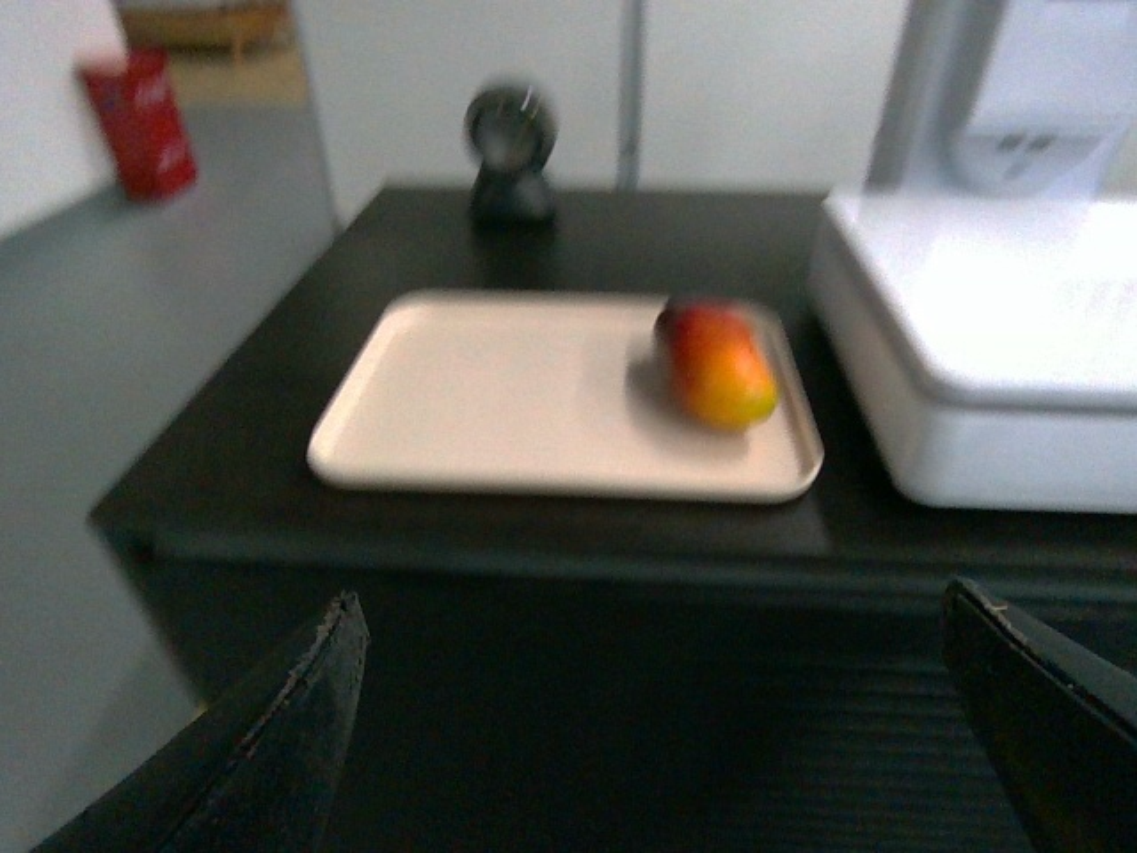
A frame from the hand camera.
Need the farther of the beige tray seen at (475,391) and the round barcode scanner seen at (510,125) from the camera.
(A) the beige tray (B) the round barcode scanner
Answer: (B)
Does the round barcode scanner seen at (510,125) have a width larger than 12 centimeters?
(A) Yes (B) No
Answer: (B)
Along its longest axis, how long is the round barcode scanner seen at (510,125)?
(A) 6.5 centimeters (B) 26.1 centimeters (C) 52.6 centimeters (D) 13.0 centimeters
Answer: (D)
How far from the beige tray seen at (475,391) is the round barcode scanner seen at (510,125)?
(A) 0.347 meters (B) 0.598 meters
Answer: (A)
